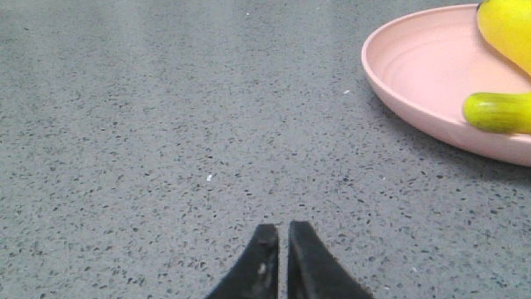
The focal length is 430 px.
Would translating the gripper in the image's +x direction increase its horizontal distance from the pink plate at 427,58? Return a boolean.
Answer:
false
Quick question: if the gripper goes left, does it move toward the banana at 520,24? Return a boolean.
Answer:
false
